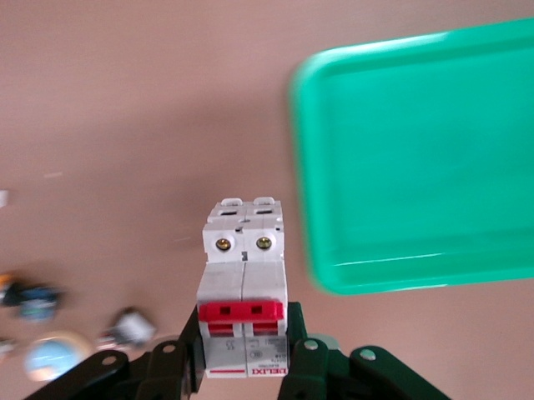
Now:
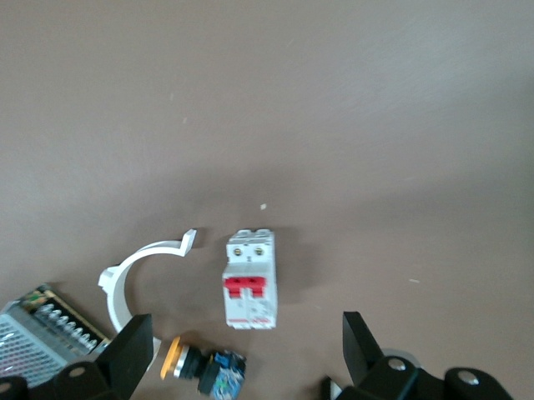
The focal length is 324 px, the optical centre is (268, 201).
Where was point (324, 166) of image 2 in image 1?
[102, 143]
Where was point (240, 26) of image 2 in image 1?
out of view
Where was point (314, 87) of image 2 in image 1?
[82, 75]
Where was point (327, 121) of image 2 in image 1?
[98, 105]
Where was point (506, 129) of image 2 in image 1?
[246, 121]
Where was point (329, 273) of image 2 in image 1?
[120, 229]
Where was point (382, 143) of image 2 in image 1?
[147, 127]
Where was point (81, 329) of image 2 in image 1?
out of view
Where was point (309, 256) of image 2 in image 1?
[102, 215]
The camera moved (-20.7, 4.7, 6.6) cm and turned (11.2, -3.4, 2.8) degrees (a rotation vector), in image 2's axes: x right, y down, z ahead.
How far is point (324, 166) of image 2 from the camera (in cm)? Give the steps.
Match in image 1: (102, 143)
Lens distortion: small
With the camera's turn undone = (102, 143) rotated by (-11.2, 3.4, -2.8) degrees = (127, 215)
Shift in x = 127 - 324 = -197 px
Pixels from centre = 127 - 268 = -141 px
Depth = (focal length · move right - pixels from centre · move ahead) / shift = (324 · (-20.7) - (-141) · 6.6) / (-197) = (-6706.8 - (-930.6)) / (-197) = -5776.2 / (-197) = 29.3 cm
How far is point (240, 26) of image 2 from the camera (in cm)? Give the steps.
Match in image 1: out of view, so can't triangulate
Depth ≈ 27.3 cm
